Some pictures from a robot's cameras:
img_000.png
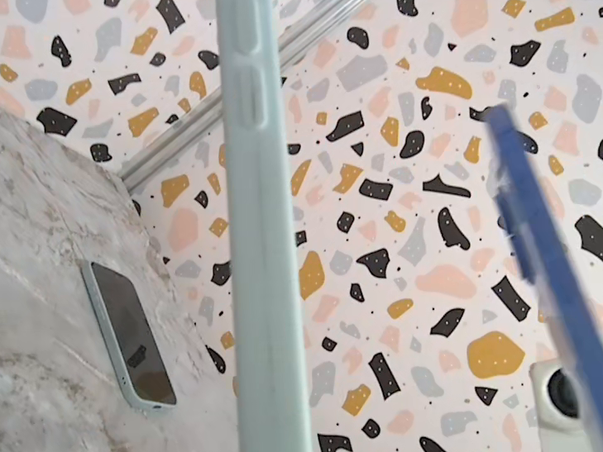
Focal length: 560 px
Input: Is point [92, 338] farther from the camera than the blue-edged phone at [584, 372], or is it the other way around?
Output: point [92, 338]
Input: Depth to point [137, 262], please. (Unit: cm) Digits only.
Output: 67.3
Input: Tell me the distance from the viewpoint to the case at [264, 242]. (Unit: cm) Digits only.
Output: 8.7
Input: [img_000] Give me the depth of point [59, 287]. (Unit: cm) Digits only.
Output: 48.0
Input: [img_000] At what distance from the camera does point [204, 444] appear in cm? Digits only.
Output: 54.7
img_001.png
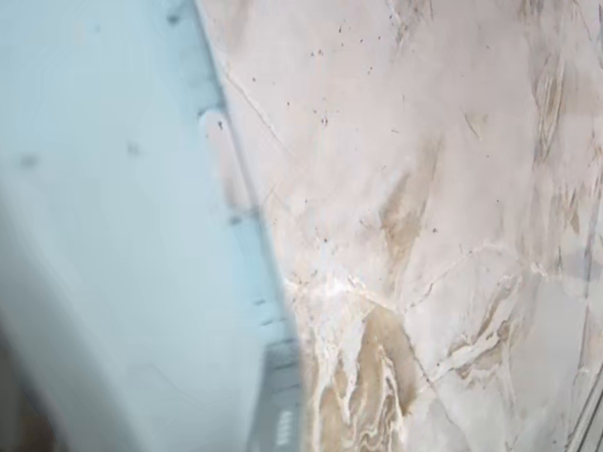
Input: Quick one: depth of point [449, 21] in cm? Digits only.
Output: 22.9
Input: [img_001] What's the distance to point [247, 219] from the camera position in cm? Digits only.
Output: 13.7
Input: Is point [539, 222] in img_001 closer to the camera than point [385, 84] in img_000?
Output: yes
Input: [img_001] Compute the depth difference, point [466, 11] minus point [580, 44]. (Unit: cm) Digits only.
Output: -14.4
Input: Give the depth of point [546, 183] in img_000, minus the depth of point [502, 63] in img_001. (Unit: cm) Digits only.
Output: 46.5
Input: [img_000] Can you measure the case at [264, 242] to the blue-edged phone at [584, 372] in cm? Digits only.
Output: 9.7
